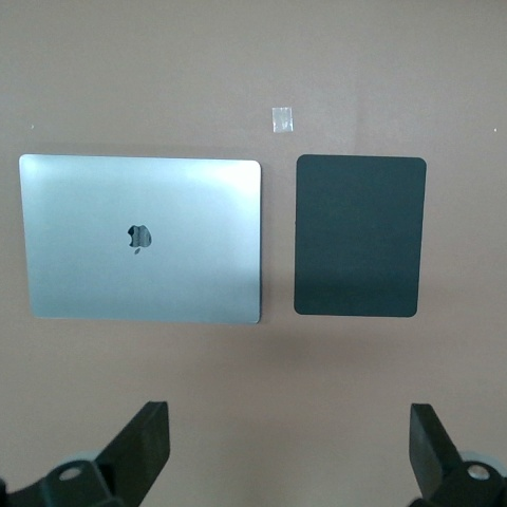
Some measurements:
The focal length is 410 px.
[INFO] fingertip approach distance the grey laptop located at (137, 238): 0.364m
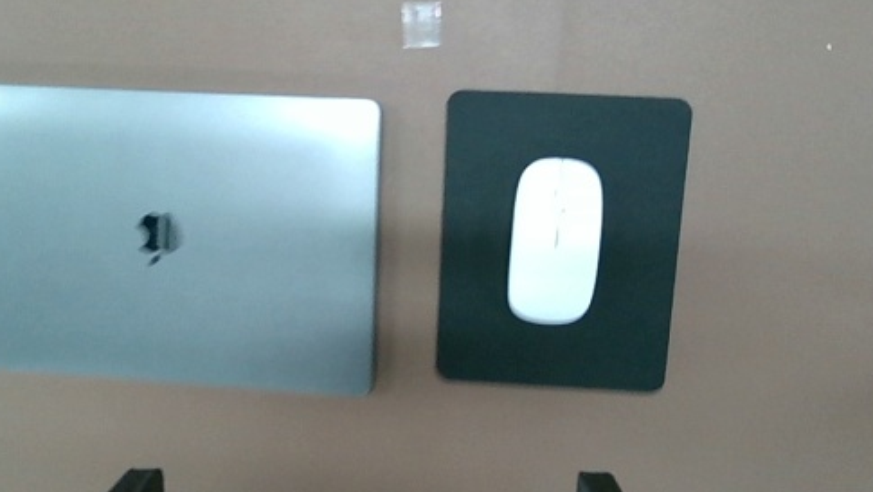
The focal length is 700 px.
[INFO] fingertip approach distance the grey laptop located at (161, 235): 0.335m
